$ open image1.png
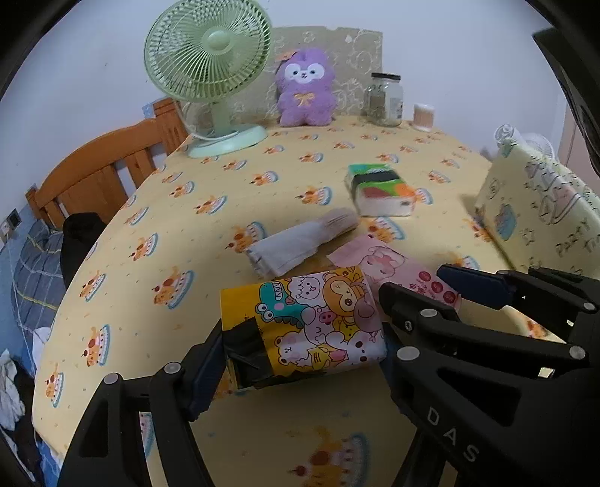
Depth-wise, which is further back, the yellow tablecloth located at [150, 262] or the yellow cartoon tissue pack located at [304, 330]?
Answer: The yellow tablecloth
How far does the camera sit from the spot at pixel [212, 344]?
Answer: 0.089 metres
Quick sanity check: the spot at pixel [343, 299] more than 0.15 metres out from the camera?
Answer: No
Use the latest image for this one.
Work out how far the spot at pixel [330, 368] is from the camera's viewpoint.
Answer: 0.093 metres
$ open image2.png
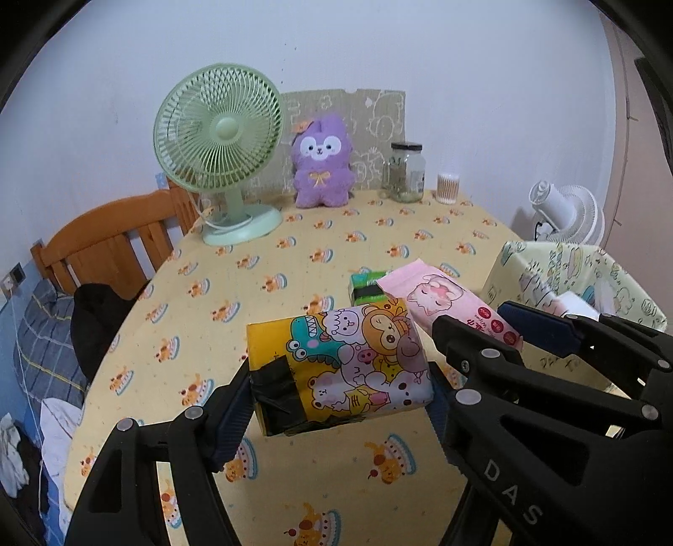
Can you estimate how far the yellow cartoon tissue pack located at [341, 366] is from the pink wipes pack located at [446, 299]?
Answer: 0.075 metres
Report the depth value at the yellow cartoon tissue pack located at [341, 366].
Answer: 0.101 metres
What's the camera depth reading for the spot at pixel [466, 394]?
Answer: 0.059 metres
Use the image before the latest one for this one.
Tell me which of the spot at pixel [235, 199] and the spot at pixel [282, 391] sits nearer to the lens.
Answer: The spot at pixel [282, 391]
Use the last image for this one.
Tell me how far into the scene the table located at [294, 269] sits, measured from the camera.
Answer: 0.365 metres
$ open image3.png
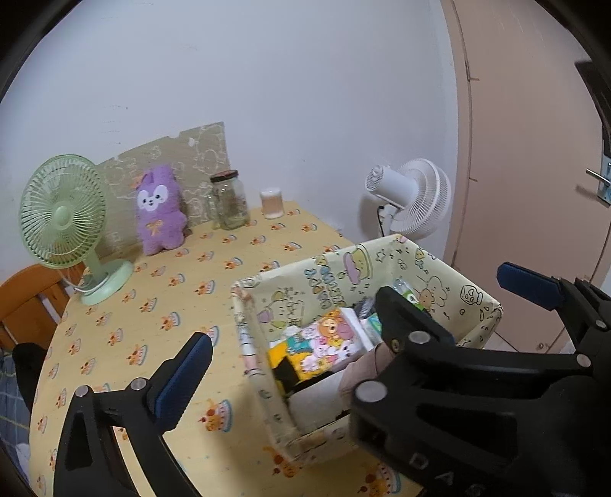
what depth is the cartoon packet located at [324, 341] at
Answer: 0.176 metres
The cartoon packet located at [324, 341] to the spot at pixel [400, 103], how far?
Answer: 0.941 metres
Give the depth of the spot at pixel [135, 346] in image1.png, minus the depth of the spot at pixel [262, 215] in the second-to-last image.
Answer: -0.368 metres
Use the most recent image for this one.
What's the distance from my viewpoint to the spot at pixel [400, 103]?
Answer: 0.701 metres
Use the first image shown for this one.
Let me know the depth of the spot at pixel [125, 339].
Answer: 0.128 metres
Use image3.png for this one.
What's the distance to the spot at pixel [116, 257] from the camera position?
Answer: 0.513 metres
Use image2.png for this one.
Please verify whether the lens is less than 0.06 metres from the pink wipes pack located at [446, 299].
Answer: No
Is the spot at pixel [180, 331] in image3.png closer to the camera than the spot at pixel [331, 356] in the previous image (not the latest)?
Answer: No
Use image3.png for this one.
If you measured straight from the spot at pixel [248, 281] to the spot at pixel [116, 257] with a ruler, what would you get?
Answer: 0.587 metres
